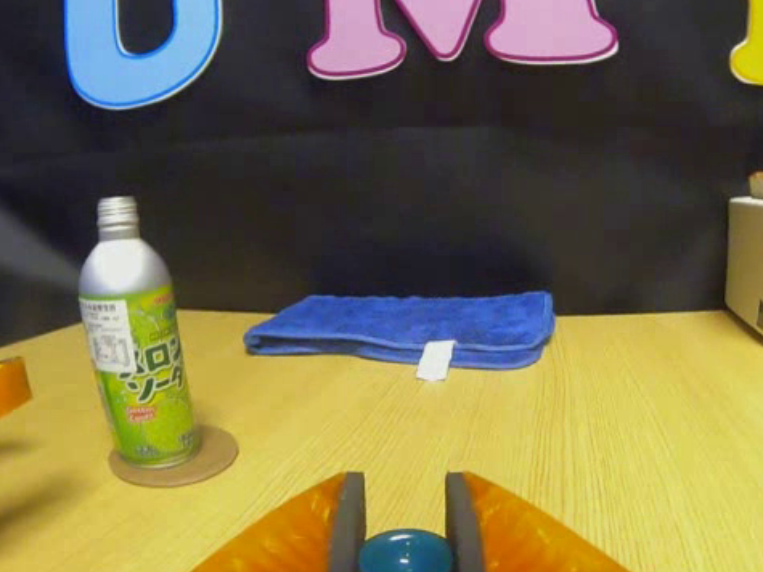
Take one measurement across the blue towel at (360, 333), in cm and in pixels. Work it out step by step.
Physical size: about 35.6 cm
Endpoints: (246, 335), (551, 330)
Apparent size = sqrt((551 - 246)^2 + (335 - 330)^2) = 305 px
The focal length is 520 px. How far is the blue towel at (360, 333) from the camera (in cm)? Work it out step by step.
Distance from the camera = focal length * physical size / apparent size = 520 * 35.6 / 305 = 60.7 cm
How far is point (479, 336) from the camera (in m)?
0.55
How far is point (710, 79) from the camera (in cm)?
51.9
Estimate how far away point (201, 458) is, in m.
0.31
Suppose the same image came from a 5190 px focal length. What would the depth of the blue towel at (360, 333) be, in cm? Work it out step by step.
Distance from the camera = focal length * physical size / apparent size = 5190 * 35.6 / 305 = 605.8 cm
